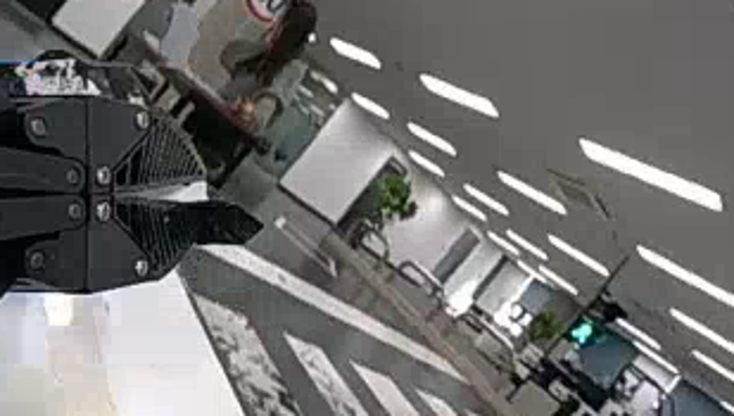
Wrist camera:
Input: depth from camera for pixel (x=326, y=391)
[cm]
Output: Close to 292.5 cm.
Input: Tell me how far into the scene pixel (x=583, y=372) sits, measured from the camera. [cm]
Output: Estimated at 620.9 cm.
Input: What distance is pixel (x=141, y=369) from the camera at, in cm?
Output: Somewhere near 48.5 cm.
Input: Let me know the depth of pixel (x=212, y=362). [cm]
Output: Maybe 59.4 cm.
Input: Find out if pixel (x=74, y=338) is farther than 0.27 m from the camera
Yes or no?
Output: yes
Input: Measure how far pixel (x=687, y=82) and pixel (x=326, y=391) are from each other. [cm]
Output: ~262.8 cm
